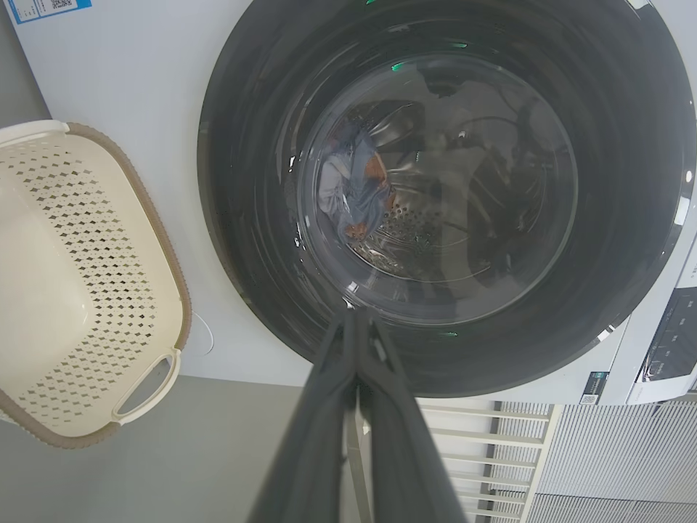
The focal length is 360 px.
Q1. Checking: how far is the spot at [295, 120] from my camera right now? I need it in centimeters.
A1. 35.0 centimetres.

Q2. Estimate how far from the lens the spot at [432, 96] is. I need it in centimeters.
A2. 36.0 centimetres.

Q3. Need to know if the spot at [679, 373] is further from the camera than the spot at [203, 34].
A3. Yep.

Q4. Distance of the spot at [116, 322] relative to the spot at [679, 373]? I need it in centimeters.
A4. 72.3 centimetres.

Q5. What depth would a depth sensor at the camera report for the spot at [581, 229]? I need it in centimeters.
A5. 34.0 centimetres.

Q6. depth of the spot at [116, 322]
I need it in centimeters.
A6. 49.6 centimetres.

